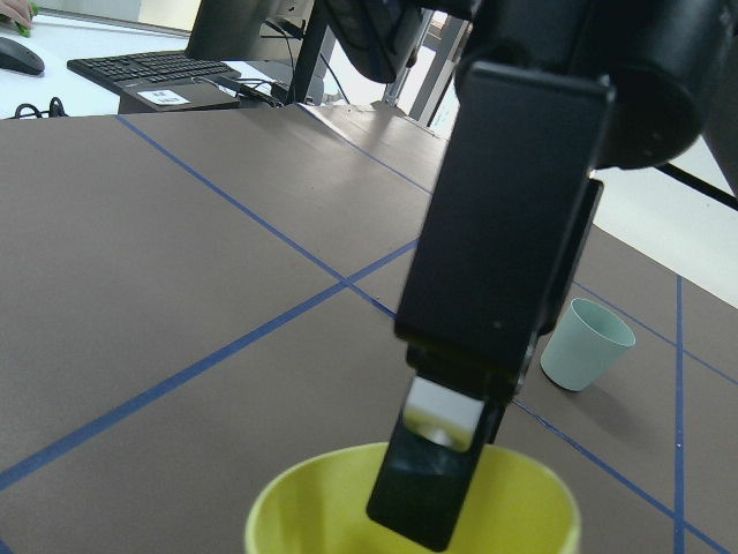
**Work out how far the spot at pixel (314,260) is from the camera's viewpoint.**
62 centimeters

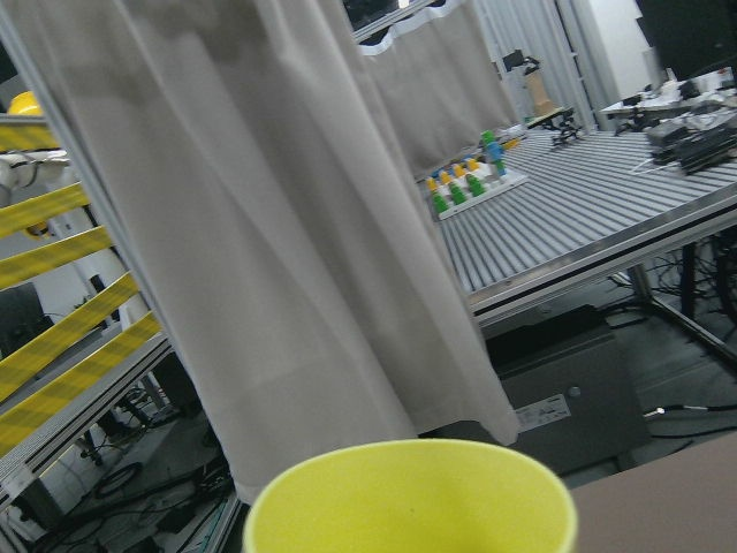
**Work out how far the spot at pixel (364,142) is from the camera's viewpoint.**
83 centimeters

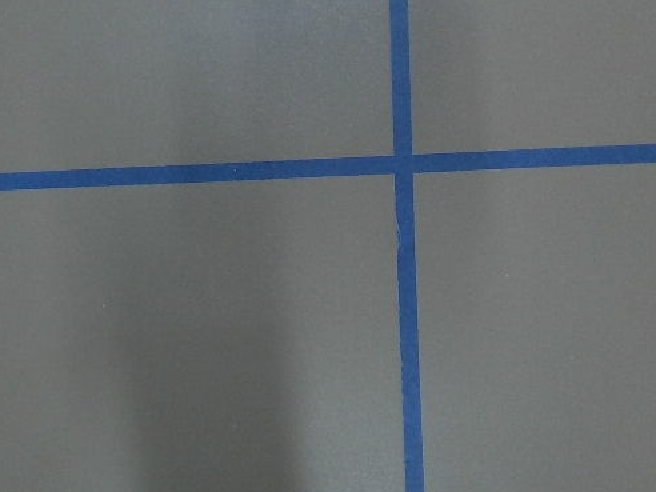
**Work out how far the spot at pixel (387,399) is from the camera's viewpoint.**
34 centimeters

